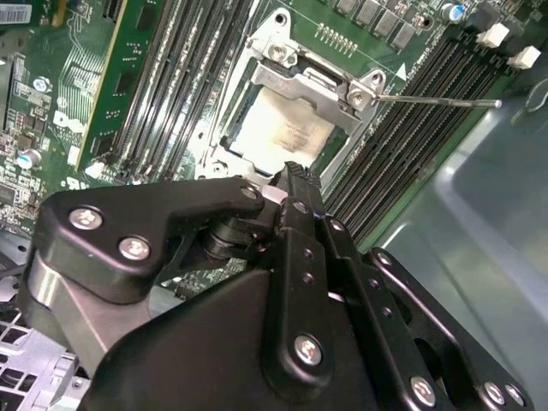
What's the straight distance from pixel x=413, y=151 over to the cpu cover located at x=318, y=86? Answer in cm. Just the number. 7.1
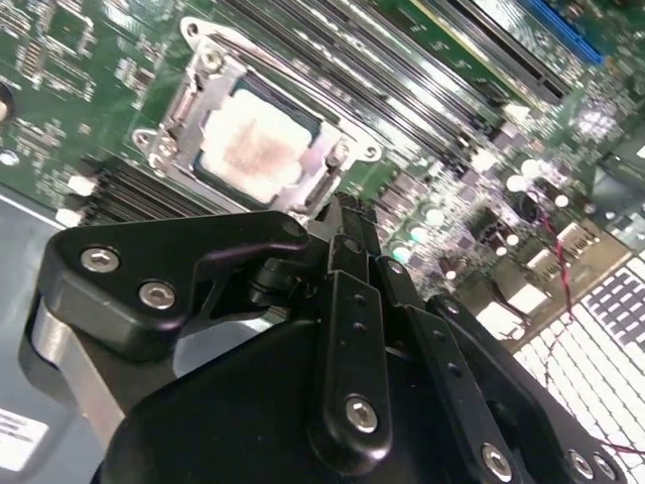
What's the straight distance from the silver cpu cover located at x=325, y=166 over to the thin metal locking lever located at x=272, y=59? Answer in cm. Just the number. 5.2
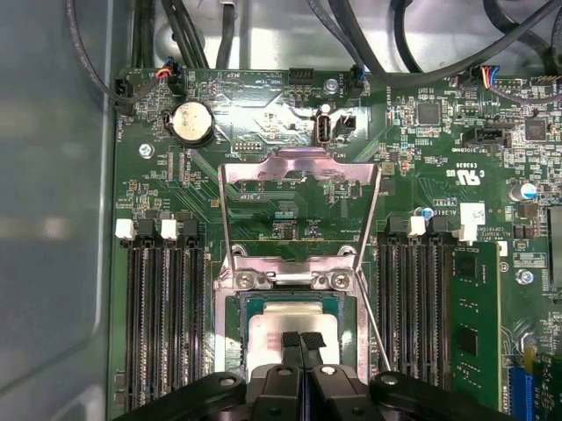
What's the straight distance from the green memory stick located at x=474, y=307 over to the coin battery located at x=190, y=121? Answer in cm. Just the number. 15.9
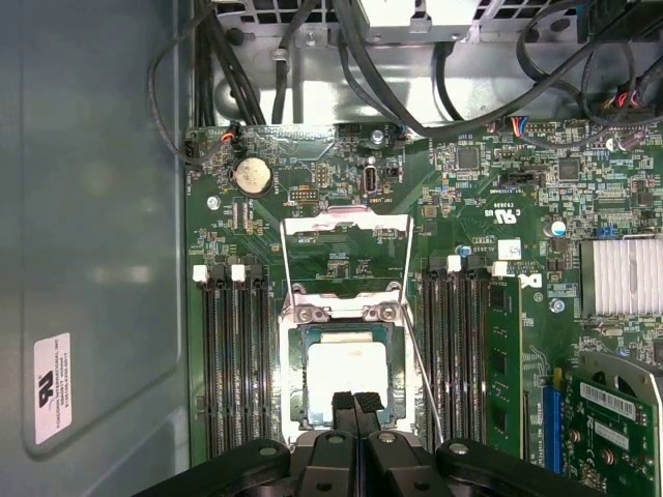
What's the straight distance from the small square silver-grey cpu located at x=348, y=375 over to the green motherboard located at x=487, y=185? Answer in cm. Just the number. 13.3
